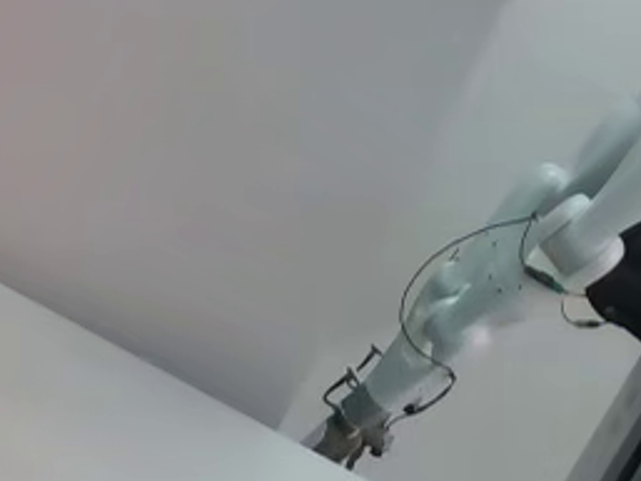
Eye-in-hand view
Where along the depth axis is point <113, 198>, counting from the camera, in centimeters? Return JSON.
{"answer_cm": 78.0}

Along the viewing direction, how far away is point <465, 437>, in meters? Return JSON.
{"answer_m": 2.629}

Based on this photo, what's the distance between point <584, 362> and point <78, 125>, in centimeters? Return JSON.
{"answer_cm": 193.0}

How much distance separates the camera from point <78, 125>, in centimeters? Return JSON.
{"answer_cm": 77.3}

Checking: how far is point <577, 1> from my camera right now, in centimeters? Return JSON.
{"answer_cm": 244.8}

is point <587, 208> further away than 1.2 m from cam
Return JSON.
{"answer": true}

